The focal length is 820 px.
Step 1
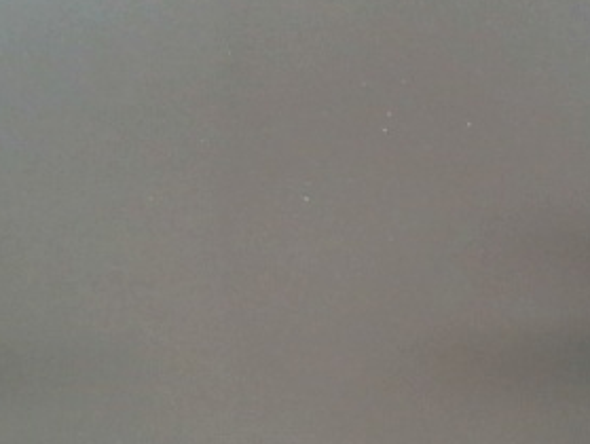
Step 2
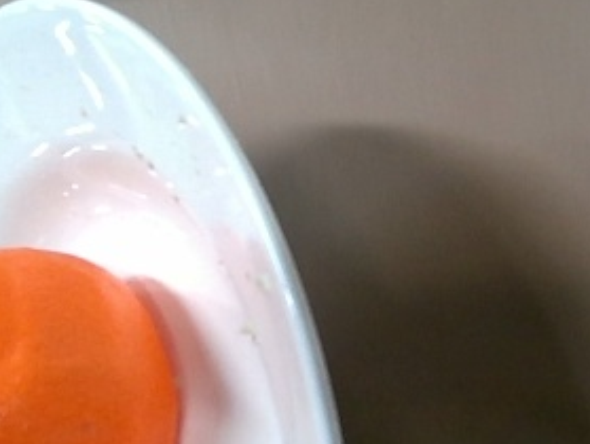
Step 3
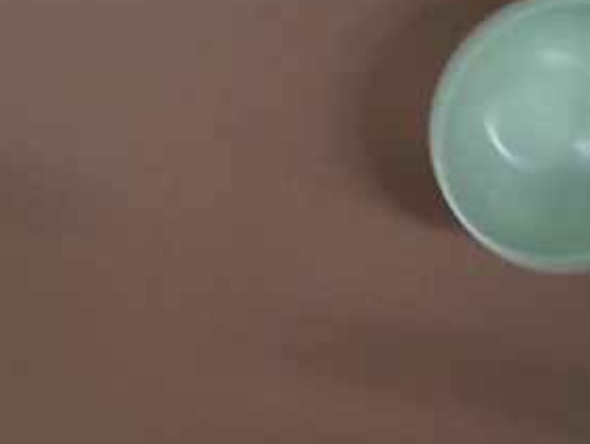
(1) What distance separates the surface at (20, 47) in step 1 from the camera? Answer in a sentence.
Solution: The camera is 54 centimetres from the surface at (20, 47) in step 1.
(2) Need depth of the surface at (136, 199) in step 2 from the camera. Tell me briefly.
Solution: 20 centimetres or so.
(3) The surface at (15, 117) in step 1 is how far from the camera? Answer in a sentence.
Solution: It's about 55 centimetres away.
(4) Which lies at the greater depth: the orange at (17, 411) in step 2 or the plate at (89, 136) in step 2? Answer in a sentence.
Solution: The plate sits farther back.
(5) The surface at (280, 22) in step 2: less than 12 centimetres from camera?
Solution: No
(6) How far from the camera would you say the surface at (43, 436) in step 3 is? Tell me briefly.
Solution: Approximately 45 centimetres.
